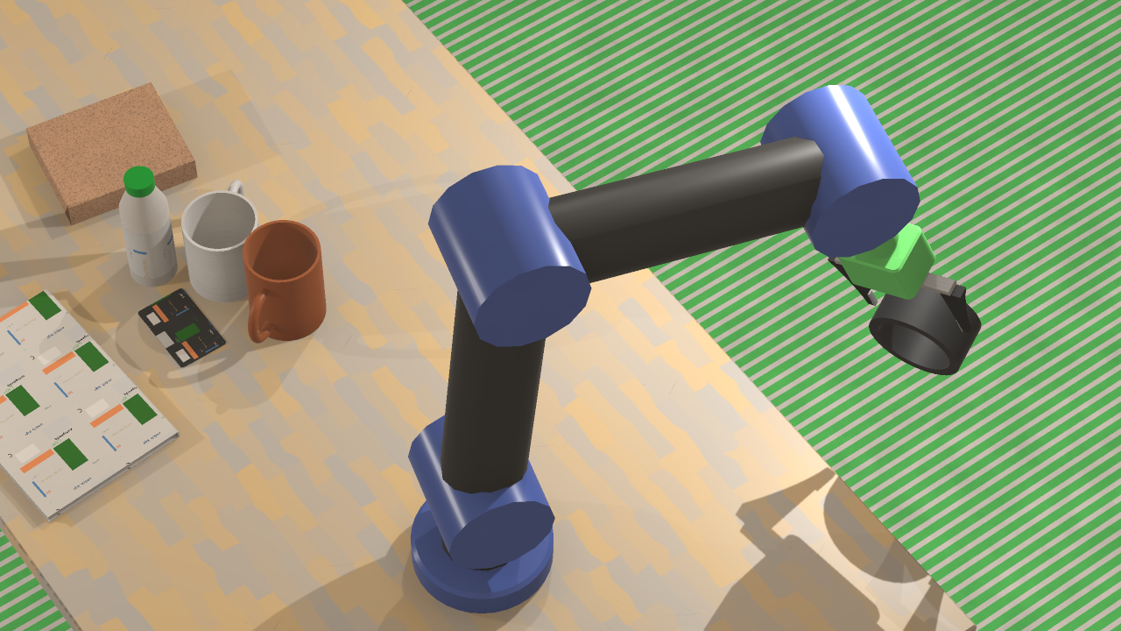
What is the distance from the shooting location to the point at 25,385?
2.967 m

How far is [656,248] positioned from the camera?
2522 millimetres

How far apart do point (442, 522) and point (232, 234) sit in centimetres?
49.2

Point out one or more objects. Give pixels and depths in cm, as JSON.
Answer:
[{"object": "bottle", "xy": [147, 229], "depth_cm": 297.3}]

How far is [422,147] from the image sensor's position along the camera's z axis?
316.2cm

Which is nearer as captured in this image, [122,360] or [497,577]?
[497,577]

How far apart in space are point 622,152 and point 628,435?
1111 millimetres

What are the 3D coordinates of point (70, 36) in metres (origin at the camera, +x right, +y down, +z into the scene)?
(-0.536, -0.305, 3.249)

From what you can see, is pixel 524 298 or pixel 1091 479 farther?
pixel 1091 479

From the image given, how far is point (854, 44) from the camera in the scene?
13.535 feet

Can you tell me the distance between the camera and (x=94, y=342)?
118.03 inches

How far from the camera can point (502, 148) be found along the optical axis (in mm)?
3163

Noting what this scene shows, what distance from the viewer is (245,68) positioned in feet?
10.578

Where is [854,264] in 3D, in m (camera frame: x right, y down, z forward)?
(0.270, -0.047, 2.728)

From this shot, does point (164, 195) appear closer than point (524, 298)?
No

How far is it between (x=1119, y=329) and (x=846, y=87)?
51.75 inches

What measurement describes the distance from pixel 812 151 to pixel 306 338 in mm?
661

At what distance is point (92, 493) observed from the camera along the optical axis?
290.3 centimetres
